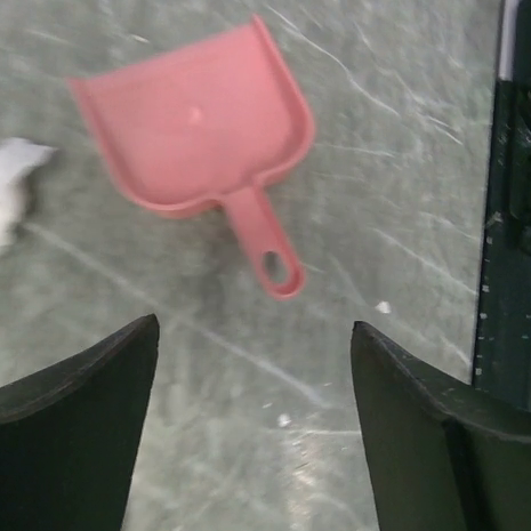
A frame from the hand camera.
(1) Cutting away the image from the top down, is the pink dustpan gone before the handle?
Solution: Yes.
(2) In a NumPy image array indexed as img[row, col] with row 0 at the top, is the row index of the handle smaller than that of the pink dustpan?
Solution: No.
